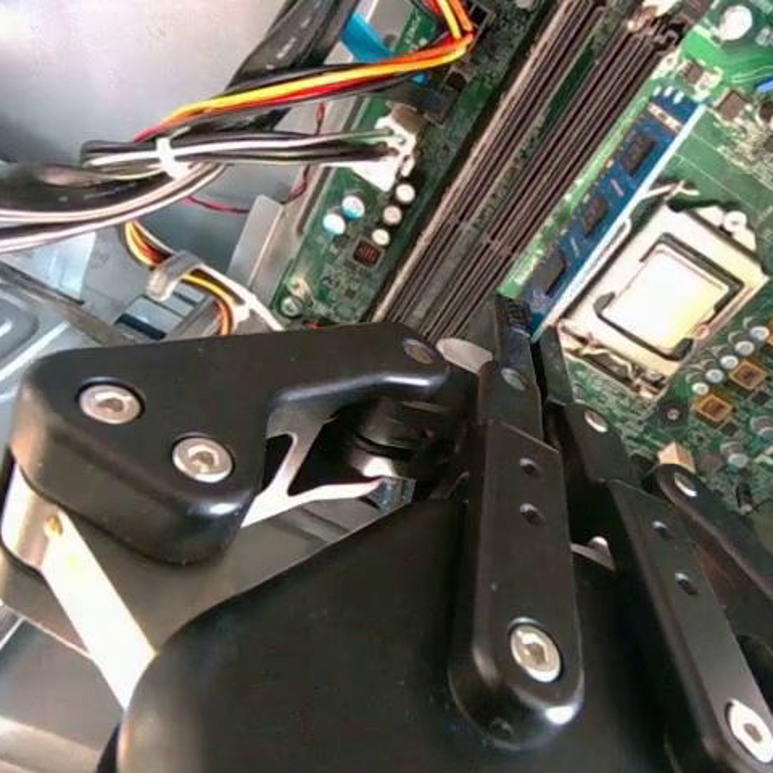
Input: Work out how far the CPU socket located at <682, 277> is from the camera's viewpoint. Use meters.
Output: Its depth is about 0.216 meters.
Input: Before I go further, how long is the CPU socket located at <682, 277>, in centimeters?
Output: Roughly 6.5 centimeters at its longest.
